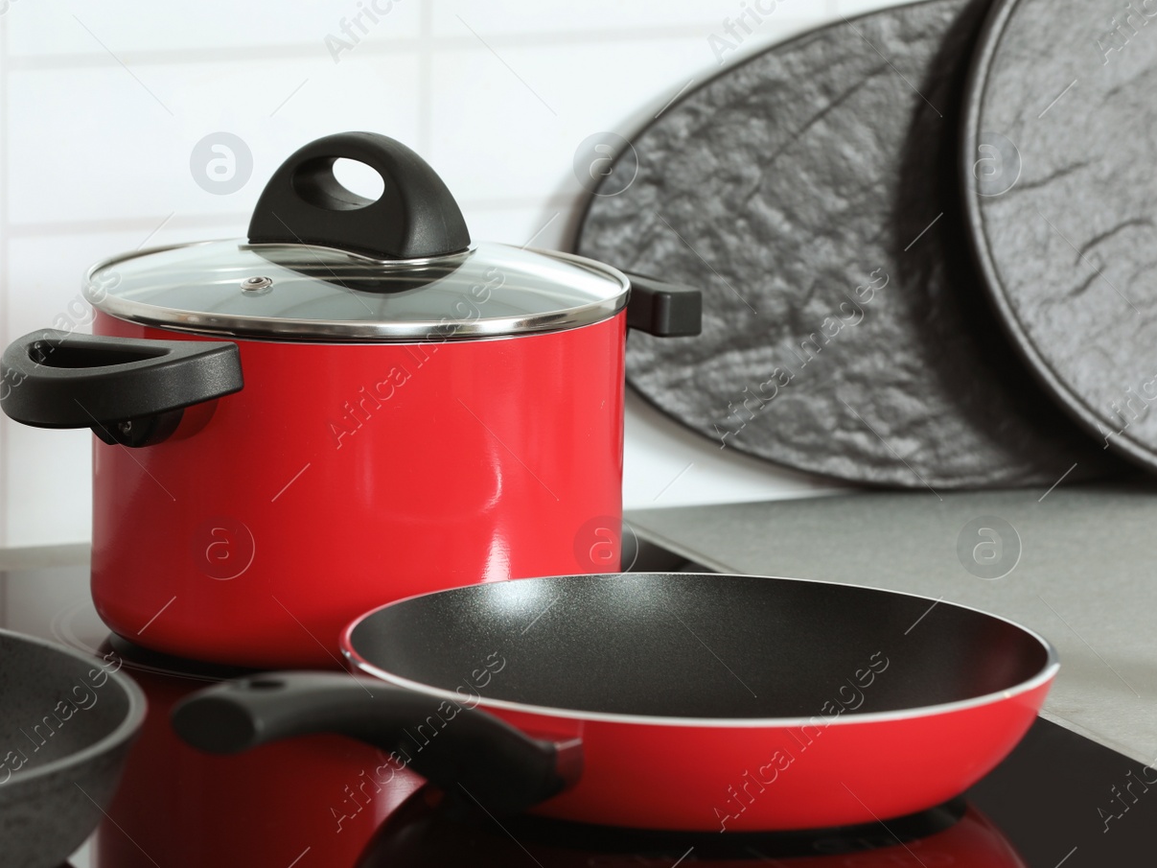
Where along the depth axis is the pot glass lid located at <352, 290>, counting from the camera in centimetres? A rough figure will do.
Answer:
It's roughly 91 cm from the lens.
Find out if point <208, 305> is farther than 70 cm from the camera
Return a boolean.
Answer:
True
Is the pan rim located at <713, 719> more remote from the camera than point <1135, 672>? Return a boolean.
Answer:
False
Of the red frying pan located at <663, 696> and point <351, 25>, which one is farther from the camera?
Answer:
Point <351, 25> is farther.
